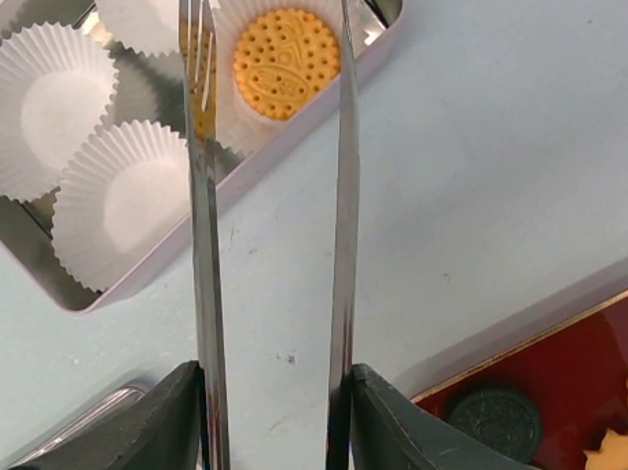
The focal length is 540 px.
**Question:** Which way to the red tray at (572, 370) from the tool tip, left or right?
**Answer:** right

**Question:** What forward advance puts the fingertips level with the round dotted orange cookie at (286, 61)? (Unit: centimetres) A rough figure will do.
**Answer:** 15

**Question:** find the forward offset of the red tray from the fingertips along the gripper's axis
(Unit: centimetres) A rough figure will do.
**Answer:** 6

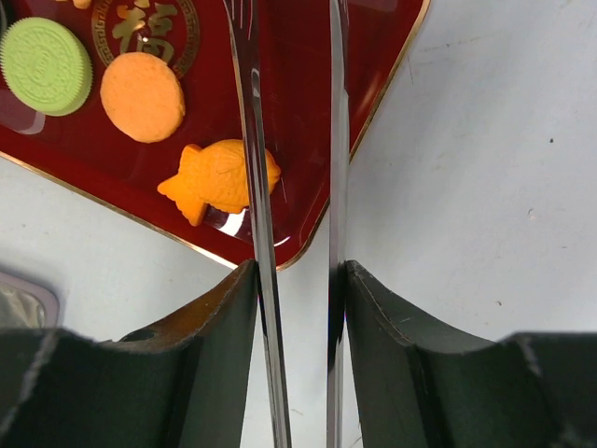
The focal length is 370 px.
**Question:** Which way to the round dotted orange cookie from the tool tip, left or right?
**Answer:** left

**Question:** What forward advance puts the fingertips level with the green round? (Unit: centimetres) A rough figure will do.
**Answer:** 9

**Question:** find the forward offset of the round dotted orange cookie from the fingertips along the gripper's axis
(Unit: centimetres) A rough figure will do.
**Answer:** 8

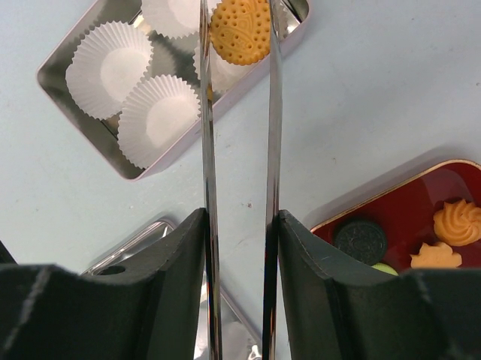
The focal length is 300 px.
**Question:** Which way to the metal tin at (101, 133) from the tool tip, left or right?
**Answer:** left

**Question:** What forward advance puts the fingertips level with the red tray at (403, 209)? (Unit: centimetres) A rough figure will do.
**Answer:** 6

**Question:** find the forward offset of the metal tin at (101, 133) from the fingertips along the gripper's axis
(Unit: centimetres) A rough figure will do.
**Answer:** 10

